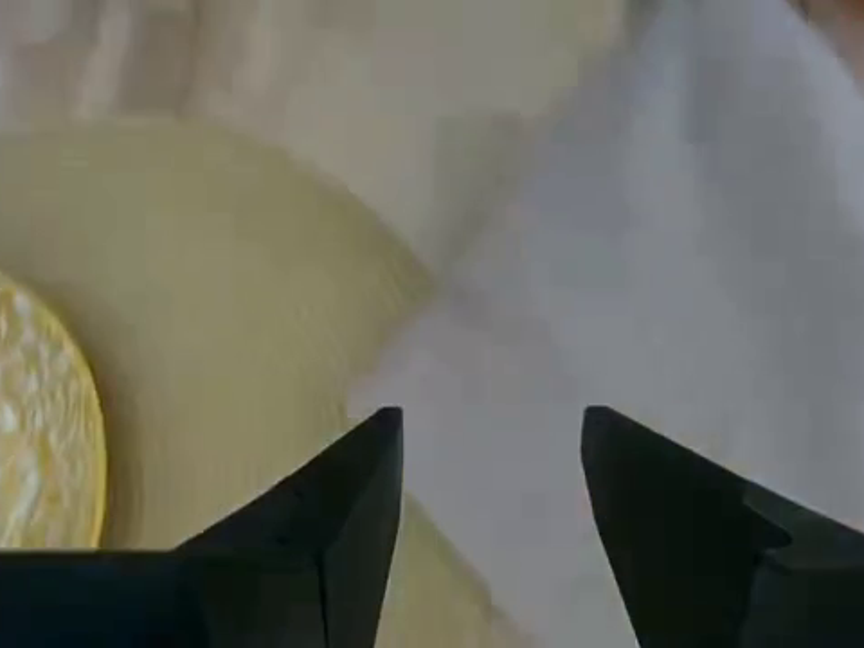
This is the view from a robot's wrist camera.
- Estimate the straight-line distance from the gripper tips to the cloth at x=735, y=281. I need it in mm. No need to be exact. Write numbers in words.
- One hundred seventy millimetres
